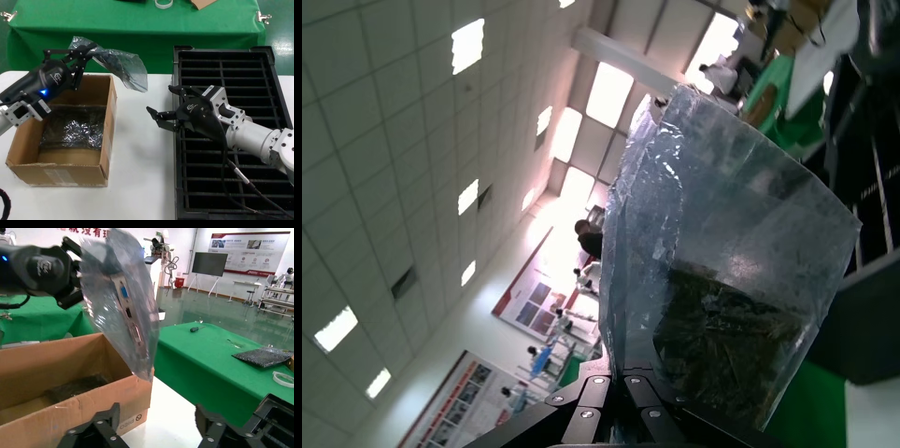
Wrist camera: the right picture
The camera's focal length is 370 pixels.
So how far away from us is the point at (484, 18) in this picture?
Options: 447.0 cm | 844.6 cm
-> 447.0 cm
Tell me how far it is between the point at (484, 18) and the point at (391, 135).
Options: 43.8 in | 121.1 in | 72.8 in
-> 72.8 in
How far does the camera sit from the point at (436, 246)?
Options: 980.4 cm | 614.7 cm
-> 614.7 cm
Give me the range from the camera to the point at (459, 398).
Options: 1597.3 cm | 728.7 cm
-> 728.7 cm
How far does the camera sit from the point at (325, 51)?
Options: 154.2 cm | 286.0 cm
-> 286.0 cm
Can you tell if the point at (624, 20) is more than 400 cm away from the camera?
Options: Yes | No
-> Yes
